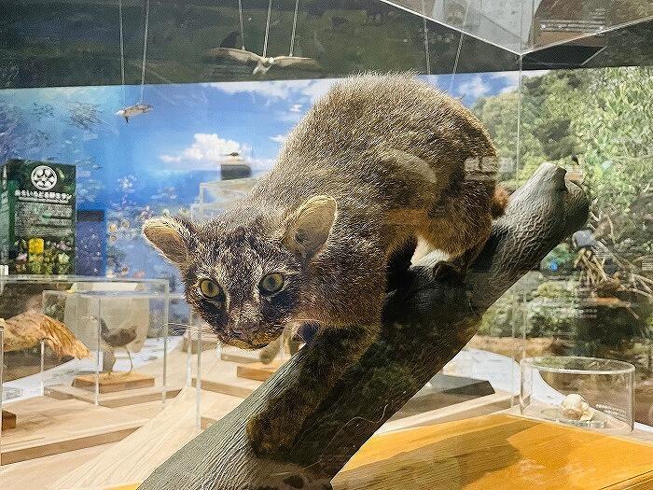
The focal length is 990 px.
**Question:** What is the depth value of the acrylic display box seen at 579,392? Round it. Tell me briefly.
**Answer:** It's roughly 5 ft from the lens.

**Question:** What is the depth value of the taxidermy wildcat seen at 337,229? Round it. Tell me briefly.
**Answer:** It's roughly 4 ft from the lens.

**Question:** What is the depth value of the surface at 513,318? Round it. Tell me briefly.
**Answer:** It's roughly 5 ft from the lens.

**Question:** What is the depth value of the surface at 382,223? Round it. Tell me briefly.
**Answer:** It's roughly 4 ft from the lens.

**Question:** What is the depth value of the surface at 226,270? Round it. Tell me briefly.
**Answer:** It's roughly 3 ft from the lens.

